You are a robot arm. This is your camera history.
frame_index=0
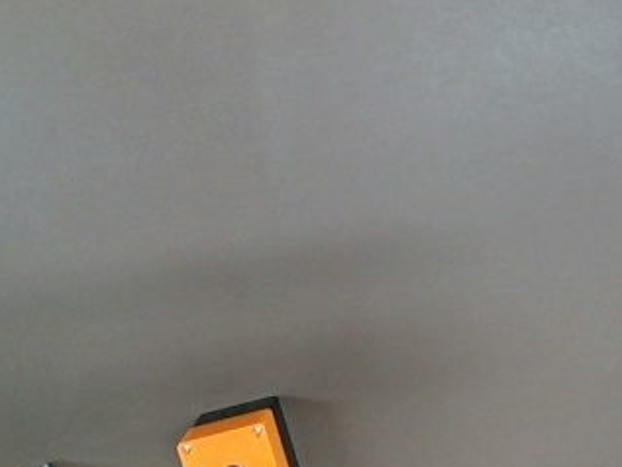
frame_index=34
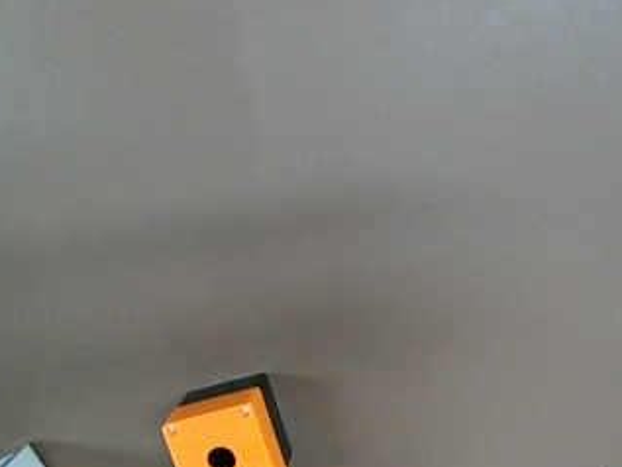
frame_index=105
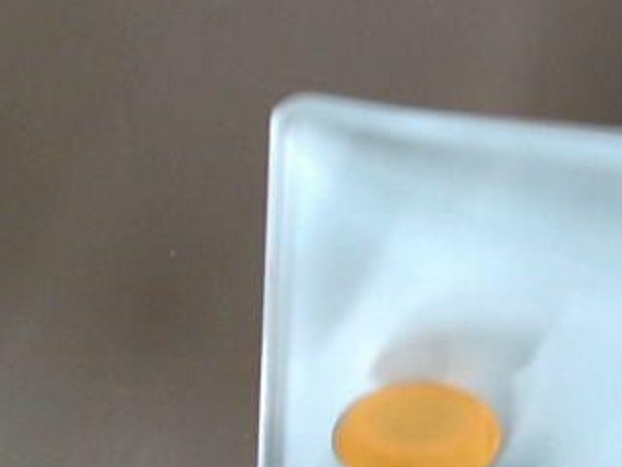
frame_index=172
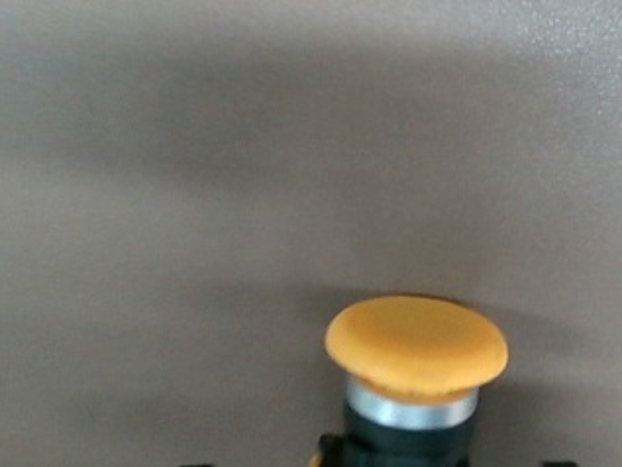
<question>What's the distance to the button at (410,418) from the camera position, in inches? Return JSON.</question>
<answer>{"result_in": 6.2}</answer>
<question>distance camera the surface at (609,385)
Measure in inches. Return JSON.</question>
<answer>{"result_in": 6.9}</answer>
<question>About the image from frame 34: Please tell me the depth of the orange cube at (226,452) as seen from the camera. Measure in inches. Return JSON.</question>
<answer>{"result_in": 23.9}</answer>
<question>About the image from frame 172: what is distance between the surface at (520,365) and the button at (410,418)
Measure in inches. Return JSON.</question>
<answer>{"result_in": 1.5}</answer>
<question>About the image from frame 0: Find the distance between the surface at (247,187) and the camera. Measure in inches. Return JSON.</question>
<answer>{"result_in": 25.3}</answer>
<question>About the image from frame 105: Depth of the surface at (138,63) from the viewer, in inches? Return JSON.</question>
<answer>{"result_in": 15.9}</answer>
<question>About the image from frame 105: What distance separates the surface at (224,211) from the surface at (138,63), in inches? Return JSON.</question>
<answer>{"result_in": 3.4}</answer>
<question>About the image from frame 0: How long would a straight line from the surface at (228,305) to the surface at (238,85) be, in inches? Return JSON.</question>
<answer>{"result_in": 7.2}</answer>
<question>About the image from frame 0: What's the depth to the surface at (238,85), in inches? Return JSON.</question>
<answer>{"result_in": 24.9}</answer>
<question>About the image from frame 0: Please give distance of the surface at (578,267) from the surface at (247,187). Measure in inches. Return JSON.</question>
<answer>{"result_in": 11.1}</answer>
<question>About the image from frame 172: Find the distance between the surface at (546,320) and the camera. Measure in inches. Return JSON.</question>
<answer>{"result_in": 6.9}</answer>
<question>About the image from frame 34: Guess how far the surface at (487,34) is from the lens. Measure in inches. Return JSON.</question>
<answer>{"result_in": 22.2}</answer>
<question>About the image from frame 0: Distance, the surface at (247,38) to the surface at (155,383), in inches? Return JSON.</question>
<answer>{"result_in": 11.9}</answer>
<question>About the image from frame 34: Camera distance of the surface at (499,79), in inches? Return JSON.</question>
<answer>{"result_in": 22.4}</answer>
